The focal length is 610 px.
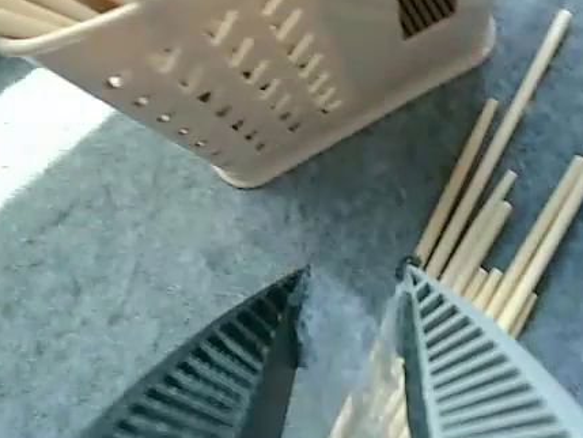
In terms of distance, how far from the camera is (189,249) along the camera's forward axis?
29.5 centimetres

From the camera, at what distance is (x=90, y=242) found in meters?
0.311

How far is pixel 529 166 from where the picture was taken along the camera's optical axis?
0.840 ft

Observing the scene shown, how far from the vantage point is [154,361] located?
29.1 centimetres

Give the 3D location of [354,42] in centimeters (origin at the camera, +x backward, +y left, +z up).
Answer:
(-20.3, -2.1, 5.9)

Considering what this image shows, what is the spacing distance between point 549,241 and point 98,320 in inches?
8.21

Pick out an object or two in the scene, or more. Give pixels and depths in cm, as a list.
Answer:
- loose chopsticks (504, 215): 25.3 cm
- basket (287, 38): 18.0 cm

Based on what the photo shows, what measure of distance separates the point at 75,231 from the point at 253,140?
12.2 cm

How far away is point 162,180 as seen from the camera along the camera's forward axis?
0.306 metres

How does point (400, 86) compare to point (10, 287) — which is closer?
point (400, 86)

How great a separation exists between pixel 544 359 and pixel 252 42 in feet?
0.558

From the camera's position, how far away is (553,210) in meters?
0.249

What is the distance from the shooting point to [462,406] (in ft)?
0.294

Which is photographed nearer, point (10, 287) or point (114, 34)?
point (114, 34)

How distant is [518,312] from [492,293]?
0.49 inches

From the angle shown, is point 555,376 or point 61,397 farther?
point 61,397

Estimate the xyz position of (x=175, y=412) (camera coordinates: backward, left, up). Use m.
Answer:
(-0.092, 0.017, -0.028)

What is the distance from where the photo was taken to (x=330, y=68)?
0.700ft
